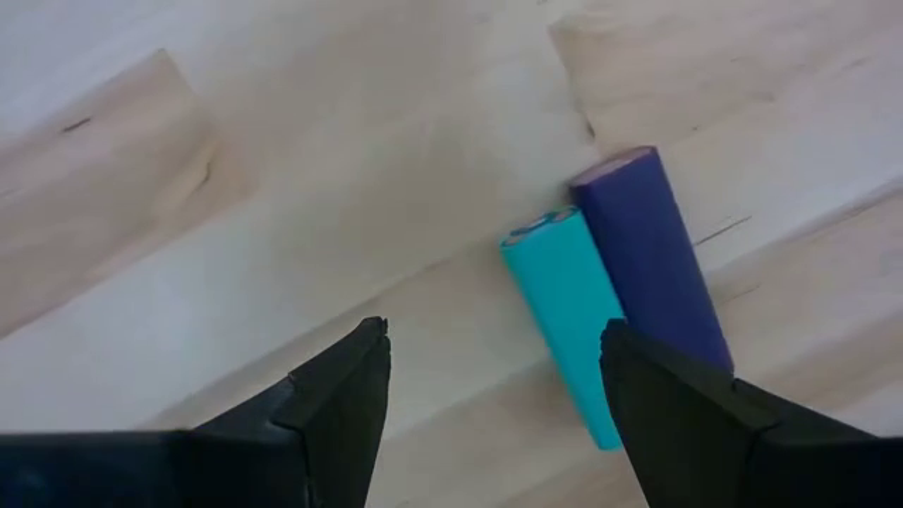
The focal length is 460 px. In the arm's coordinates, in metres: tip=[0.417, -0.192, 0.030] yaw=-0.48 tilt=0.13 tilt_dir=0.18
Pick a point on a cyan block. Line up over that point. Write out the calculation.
Cyan block: pixel (567, 318)
Where the gripper would land: (477, 291)
Offset right in the image ≈ 0.024 m
Offset up in the image ≈ -0.003 m
Image right, in the arm's axes = (cos(yaw), sin(yaw)) = (cos(-0.48), sin(-0.48)) = (0.887, -0.462)
Image up, in the arm's axes = (-sin(yaw), cos(yaw)) = (0.462, 0.887)
Move = offset right * image right + offset up * image up = 0.024 * (0.887, -0.462) + (-0.003) * (0.462, 0.887) = (0.020, -0.014) m
Target = tip + move = (0.417, -0.192) + (0.020, -0.014) = (0.437, -0.206) m
Length of the move = sqrt(0.020^2 + (-0.014)^2) = 0.024 m
Lined up already (within 0.02 m)? 0.024 >= 0.02, so no
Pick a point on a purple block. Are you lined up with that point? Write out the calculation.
Purple block: pixel (652, 254)
Where the gripper would land: (477, 291)
Offset right in the image ≈ 0.048 m
Offset up in the image ≈ 0.015 m
Image right, in the arm's axes = (cos(yaw), sin(yaw)) = (cos(-0.48), sin(-0.48)) = (0.887, -0.462)
Image up, in the arm's axes = (-sin(yaw), cos(yaw)) = (0.462, 0.887)
Move = offset right * image right + offset up * image up = 0.048 * (0.887, -0.462) + 0.015 * (0.462, 0.887) = (0.050, -0.009) m
Target = tip + move = (0.417, -0.192) + (0.050, -0.009) = (0.467, -0.201) m
Length of the move = sqrt(0.050^2 + (-0.009)^2) = 0.051 m
Lined up (within 0.02 m)? 0.051 >= 0.02, so no
